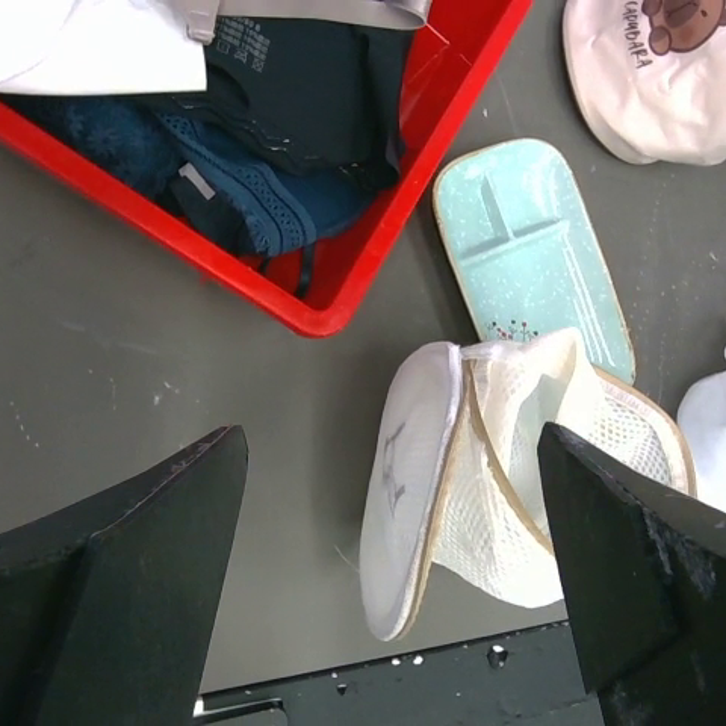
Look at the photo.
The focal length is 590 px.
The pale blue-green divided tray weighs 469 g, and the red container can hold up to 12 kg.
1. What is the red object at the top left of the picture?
A plastic bin
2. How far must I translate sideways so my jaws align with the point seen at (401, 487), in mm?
Right: 6 millimeters
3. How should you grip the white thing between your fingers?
Gently, since it's soft and deformable
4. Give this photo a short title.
Gripper above a mesh bag
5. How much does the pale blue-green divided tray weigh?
The pale blue-green divided tray weighs 469 g.
